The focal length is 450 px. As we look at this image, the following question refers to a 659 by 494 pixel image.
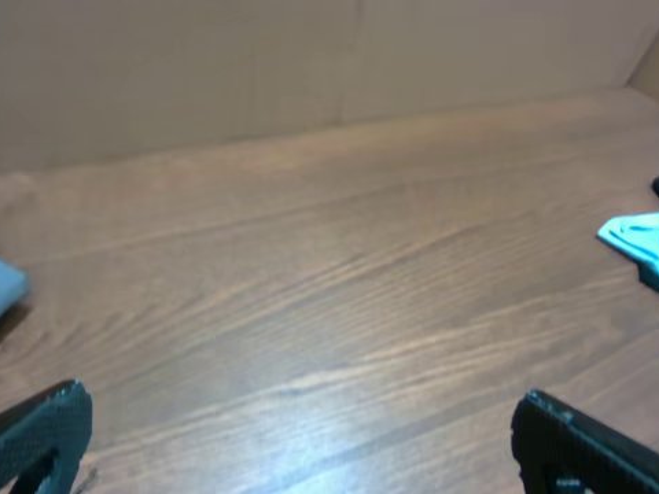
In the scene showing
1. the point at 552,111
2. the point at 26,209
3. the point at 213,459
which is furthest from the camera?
the point at 552,111

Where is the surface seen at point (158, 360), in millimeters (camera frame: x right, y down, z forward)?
(-155, 103, 395)

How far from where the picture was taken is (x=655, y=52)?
915mm

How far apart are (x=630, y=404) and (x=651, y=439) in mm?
33

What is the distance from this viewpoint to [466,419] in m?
0.401

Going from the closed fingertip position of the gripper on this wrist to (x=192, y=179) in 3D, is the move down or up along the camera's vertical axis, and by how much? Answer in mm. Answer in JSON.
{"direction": "up", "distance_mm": 122}

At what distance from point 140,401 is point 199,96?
1.254ft

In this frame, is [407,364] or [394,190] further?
[394,190]

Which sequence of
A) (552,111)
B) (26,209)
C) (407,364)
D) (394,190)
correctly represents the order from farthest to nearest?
1. (552,111)
2. (394,190)
3. (26,209)
4. (407,364)

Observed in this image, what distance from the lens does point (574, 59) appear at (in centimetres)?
83.7

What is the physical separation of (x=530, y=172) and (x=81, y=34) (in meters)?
0.620

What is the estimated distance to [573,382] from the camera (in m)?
0.444

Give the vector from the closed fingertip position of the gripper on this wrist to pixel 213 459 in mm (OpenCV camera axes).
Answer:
(-86, 134, 251)

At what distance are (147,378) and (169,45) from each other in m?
0.371

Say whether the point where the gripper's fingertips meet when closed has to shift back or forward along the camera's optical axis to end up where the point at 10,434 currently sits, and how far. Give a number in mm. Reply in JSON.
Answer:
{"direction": "back", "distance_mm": 28}

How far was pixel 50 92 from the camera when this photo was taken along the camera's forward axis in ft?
1.589

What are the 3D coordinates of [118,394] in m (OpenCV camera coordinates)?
(-0.180, 0.126, 0.369)

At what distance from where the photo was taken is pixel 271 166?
60.7 centimetres

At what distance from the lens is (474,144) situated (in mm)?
719

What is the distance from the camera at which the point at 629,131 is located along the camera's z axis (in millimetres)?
822

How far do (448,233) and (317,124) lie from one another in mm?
268

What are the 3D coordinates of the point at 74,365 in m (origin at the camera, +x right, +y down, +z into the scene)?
(-0.225, 0.105, 0.379)

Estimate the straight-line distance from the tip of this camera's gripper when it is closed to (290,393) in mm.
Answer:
314

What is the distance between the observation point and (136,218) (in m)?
0.507

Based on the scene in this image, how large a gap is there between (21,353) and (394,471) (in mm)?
338

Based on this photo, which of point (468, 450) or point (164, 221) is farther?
point (164, 221)

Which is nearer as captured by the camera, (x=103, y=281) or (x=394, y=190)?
(x=103, y=281)
